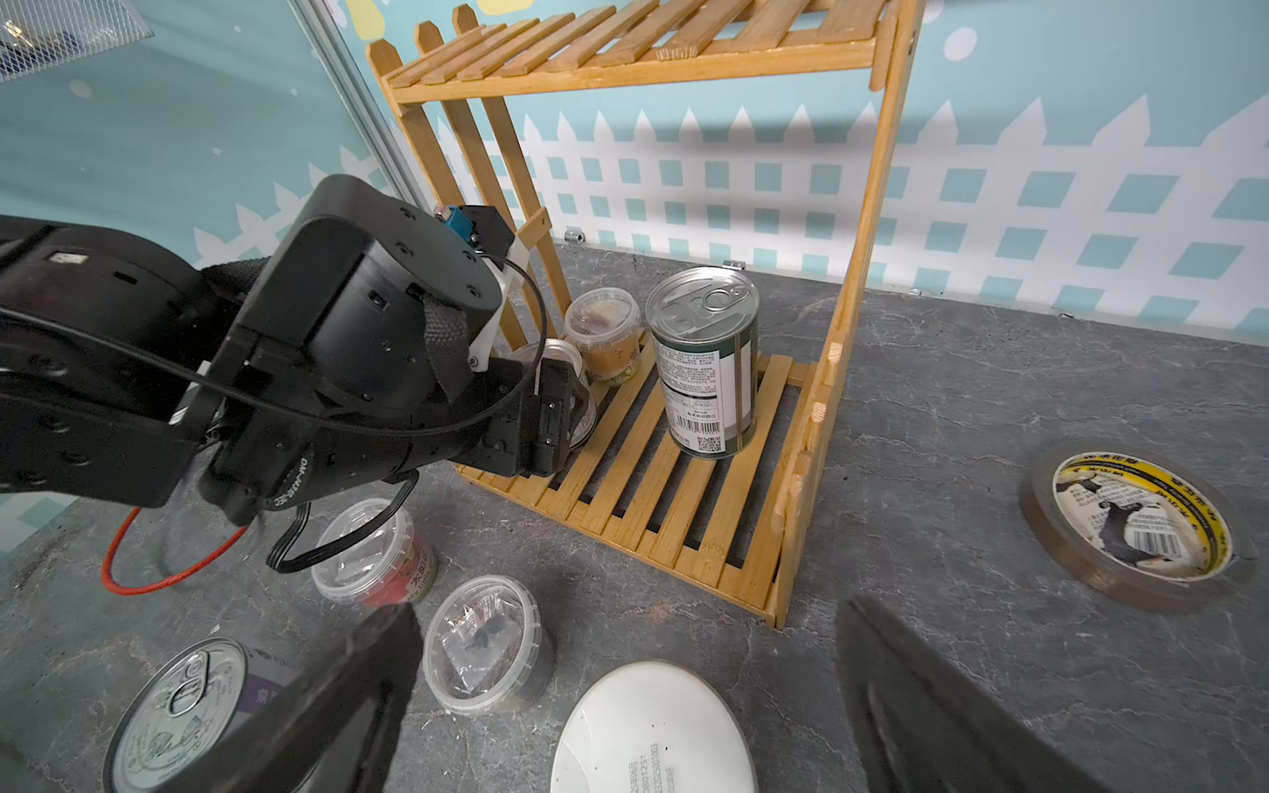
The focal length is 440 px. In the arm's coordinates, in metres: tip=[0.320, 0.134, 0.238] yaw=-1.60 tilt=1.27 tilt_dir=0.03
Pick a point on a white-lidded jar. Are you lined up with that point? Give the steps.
White-lidded jar: at (653, 727)
Where the gripper would land, going straight down: (685, 753)
Offset right in the image ~ -0.013 m
Offset up in the image ~ 0.009 m
Image right, in the arm's axes = (cos(yaw), sin(yaw)) = (cos(-1.60), sin(-1.60)) = (-0.029, -1.000)
Image up, in the arm's axes = (-sin(yaw), cos(yaw)) = (1.000, -0.029)
Move = offset right * image right + offset up * image up = -0.013 * (-0.029, -1.000) + 0.009 * (1.000, -0.029) = (0.009, 0.013) m
New position = tip + move = (0.320, 0.134) + (0.009, 0.013) = (0.329, 0.147) m
Length of the move = sqrt(0.009**2 + 0.013**2) = 0.016 m
Lined up (within 0.02 m)? 0.016 < 0.02, so yes
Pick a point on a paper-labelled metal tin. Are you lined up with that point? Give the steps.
Paper-labelled metal tin: at (707, 364)
Where the gripper would land, going straight down: (685, 753)
Offset right in the image ~ 0.033 m
Offset up in the image ~ 0.190 m
Image right, in the arm's axes = (cos(yaw), sin(yaw)) = (cos(-1.60), sin(-1.60)) = (-0.029, -1.000)
Image up, in the arm's axes = (-sin(yaw), cos(yaw)) = (1.000, -0.029)
Move = offset right * image right + offset up * image up = 0.033 * (-0.029, -1.000) + 0.190 * (1.000, -0.029) = (0.189, -0.039) m
New position = tip + move = (0.320, 0.134) + (0.189, -0.039) = (0.509, 0.095) m
Length of the move = sqrt(0.189**2 + (-0.039)**2) = 0.193 m
Lined up (within 0.02 m)? 0.193 >= 0.02, so no
